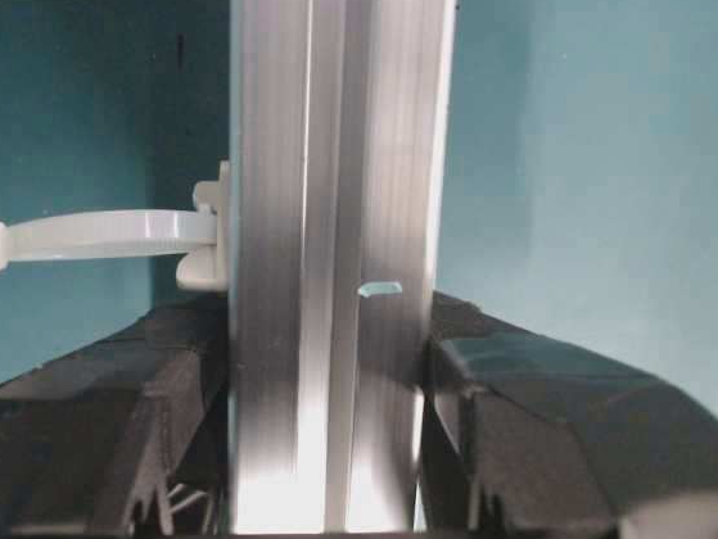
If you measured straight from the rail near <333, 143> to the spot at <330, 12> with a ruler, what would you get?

0.7 inches

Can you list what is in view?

There is a silvery metal bar, a white plastic strip with a wider end, two dark gripper fingers and a teal background.

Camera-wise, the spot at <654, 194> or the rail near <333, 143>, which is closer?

the rail near <333, 143>

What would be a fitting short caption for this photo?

Metal bar between dark gripper fingers

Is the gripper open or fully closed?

It isn't fully closed, as its two fingers are apart with something between them.

